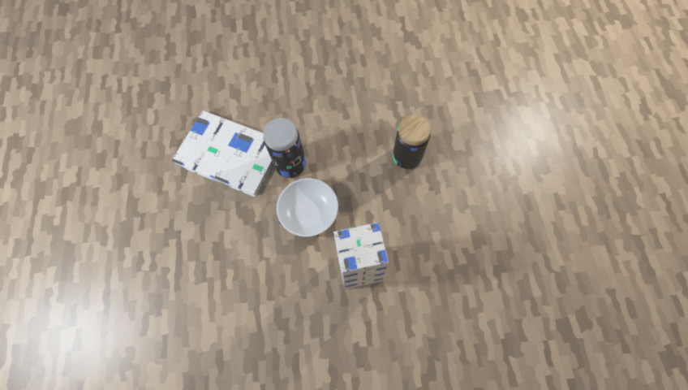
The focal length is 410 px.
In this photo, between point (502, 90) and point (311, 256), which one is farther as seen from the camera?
point (502, 90)

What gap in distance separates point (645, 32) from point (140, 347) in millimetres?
1341

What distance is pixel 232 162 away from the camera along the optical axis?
35.52 inches

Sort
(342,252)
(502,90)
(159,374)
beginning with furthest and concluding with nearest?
1. (502,90)
2. (159,374)
3. (342,252)

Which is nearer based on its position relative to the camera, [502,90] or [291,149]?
[291,149]

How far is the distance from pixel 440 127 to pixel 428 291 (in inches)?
14.44

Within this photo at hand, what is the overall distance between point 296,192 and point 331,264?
0.557 feet

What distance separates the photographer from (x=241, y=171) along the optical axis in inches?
35.20

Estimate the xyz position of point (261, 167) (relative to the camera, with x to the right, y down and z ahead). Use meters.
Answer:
(-0.178, -0.059, 0.896)

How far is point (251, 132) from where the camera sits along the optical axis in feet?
3.04

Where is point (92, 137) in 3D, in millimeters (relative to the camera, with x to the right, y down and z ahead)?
(-577, -131, 949)

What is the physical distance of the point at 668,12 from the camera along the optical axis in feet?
3.42

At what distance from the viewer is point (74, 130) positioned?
95.7 centimetres

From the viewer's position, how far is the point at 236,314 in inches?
31.58

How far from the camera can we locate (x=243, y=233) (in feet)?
2.82

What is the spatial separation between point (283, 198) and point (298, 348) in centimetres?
29.6

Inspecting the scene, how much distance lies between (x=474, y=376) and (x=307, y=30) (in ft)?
2.84

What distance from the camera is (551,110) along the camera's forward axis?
947mm

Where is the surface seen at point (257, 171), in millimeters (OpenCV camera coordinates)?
(-186, -52, 893)

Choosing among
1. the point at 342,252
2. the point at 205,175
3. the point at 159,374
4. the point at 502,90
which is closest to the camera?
the point at 342,252

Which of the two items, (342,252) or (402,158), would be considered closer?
(342,252)

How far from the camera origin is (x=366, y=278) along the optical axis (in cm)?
74.5

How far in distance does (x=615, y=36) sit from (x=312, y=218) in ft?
2.84
